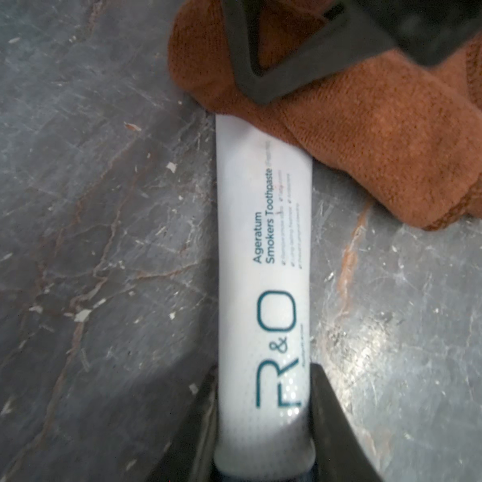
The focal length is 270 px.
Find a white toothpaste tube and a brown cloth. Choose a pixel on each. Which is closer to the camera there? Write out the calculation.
White toothpaste tube: at (264, 449), depth ≈ 7.0 cm
Brown cloth: at (417, 129), depth ≈ 9.6 cm
Compare the depths: 7.0 < 9.6
Closer: white toothpaste tube
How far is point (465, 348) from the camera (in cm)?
11.6
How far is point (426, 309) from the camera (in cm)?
11.8
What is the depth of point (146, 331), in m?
0.098
